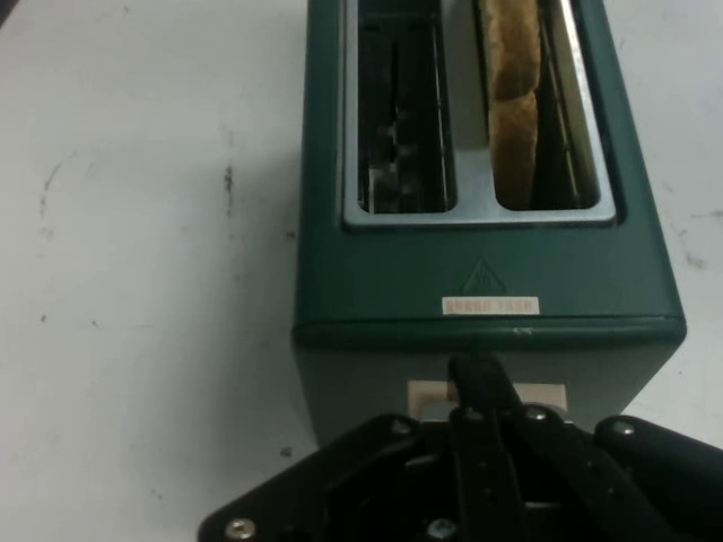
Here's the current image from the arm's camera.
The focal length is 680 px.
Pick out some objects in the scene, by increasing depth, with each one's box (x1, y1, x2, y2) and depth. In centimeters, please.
- bread slice: [479, 0, 541, 102]; 21.9 cm
- bread slice: [489, 91, 538, 210]; 24.0 cm

